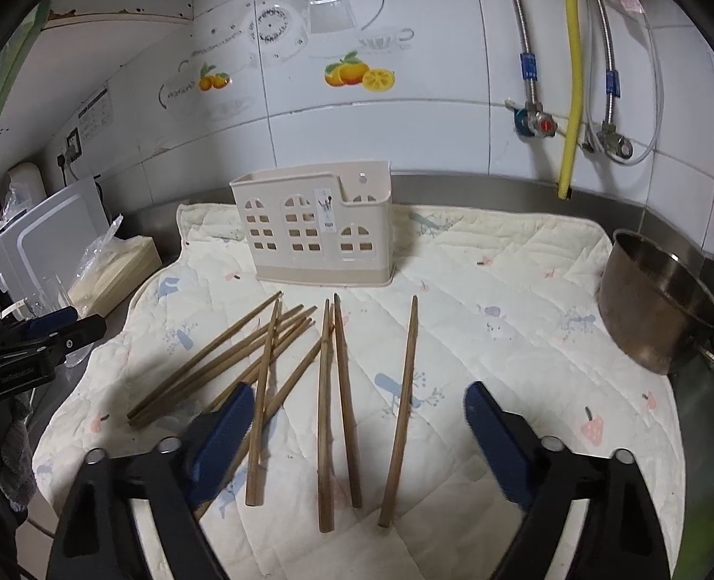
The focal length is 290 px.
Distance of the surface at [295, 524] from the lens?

Roughly 14 centimetres.

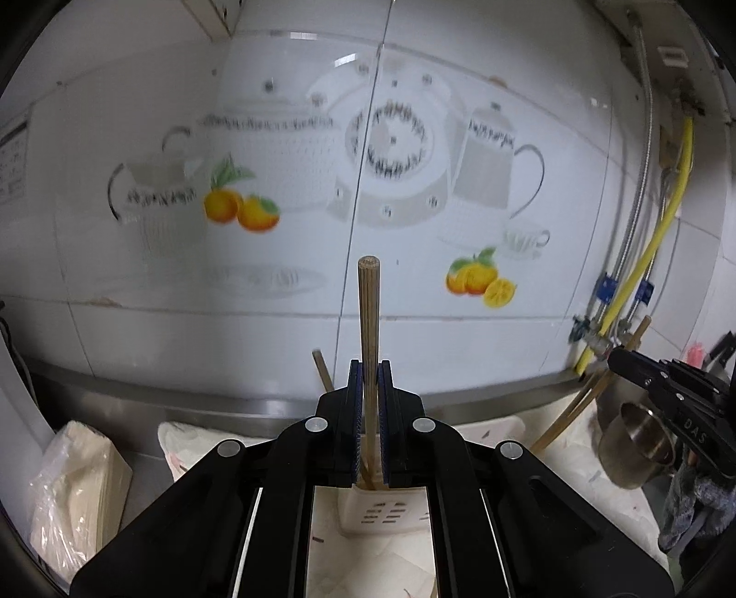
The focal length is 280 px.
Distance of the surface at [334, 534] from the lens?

Roughly 24 centimetres.

